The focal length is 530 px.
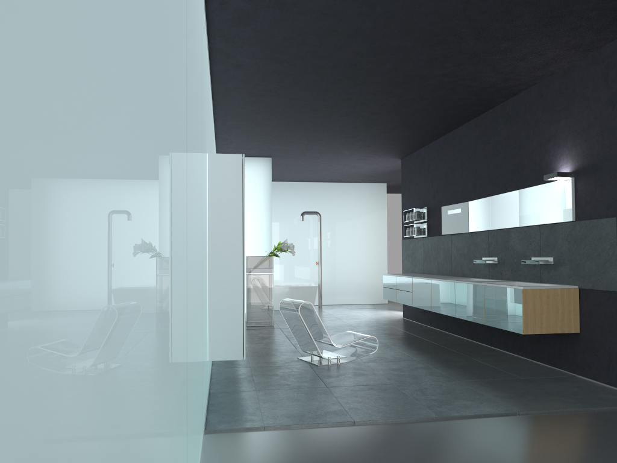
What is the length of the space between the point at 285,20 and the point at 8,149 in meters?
5.27

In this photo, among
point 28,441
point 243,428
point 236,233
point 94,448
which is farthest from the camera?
point 236,233

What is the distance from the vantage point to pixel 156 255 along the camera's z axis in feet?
4.61

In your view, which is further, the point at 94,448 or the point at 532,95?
the point at 532,95

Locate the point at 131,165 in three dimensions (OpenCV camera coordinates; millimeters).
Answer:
(-338, -148, 1017)

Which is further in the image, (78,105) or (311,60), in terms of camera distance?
(311,60)

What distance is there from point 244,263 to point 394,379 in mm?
2271

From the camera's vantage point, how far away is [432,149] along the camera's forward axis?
1088 cm

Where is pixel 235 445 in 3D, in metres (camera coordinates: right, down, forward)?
(-0.57, 1.58, 4.17)

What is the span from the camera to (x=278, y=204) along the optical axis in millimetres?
16214

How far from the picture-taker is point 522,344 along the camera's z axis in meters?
7.63

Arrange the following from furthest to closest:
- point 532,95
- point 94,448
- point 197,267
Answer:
point 532,95 → point 197,267 → point 94,448

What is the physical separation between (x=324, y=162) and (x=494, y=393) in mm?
8425

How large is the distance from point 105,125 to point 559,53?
6602mm

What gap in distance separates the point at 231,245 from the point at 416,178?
7022 mm

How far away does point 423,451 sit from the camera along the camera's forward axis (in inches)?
158

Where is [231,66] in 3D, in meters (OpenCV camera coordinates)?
(-0.94, -2.15, 6.52)

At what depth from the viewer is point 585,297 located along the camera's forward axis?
20.7 ft

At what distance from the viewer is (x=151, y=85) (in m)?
1.31

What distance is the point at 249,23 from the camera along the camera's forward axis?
210 inches

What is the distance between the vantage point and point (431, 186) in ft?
36.0

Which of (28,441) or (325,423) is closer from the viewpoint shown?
(28,441)

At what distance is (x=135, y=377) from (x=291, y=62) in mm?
5883
